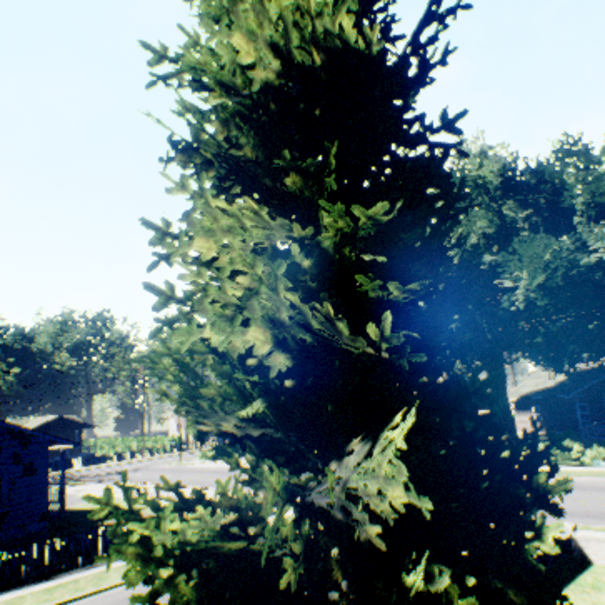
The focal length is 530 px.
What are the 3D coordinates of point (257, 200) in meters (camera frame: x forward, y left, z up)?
(8.91, 0.70, 1.70)

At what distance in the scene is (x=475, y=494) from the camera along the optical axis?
651 cm

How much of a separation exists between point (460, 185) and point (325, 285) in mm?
2605

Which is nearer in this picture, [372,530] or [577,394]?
[372,530]

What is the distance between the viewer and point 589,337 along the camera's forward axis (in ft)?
112

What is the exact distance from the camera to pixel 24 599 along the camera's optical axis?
18.3 metres

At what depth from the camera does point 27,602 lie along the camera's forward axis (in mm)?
17906

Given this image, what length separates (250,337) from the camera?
270 inches

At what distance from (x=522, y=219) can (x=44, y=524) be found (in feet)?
108

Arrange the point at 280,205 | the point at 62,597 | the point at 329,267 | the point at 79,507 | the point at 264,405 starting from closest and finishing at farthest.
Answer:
the point at 264,405 < the point at 329,267 < the point at 280,205 < the point at 62,597 < the point at 79,507

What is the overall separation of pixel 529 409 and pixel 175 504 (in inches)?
2017

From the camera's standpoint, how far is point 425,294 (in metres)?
7.36

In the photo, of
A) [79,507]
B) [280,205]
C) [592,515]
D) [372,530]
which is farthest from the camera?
[79,507]

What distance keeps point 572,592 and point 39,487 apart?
23.6 metres

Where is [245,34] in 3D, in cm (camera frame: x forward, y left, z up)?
(743, 76, 375)

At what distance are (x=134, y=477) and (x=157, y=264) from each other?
47264mm

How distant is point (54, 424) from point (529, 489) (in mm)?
80075

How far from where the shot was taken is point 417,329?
8345mm

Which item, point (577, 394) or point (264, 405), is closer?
point (264, 405)

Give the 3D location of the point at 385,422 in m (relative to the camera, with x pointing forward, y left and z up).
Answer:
(7.61, -1.23, -1.71)

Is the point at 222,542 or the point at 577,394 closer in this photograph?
the point at 222,542

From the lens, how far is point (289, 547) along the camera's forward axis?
325 inches

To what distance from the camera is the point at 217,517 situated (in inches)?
289
